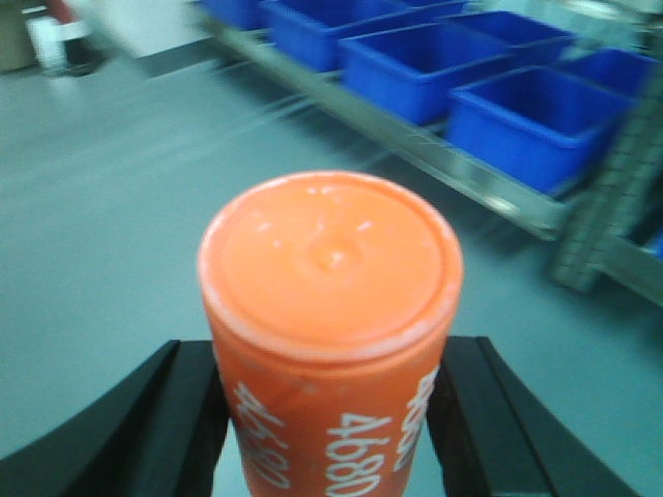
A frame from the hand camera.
(1) depth of the surface at (653, 274)
Use m. Number only.
Solution: 1.26
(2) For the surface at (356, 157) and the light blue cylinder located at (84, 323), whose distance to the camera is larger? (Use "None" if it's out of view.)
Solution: None
(3) I need the actual distance from the surface at (468, 169) to the orange cylinder located at (333, 289), not the on-screen one. Use m. Number only. (Use "None" if it's out of view.)
Solution: 1.46
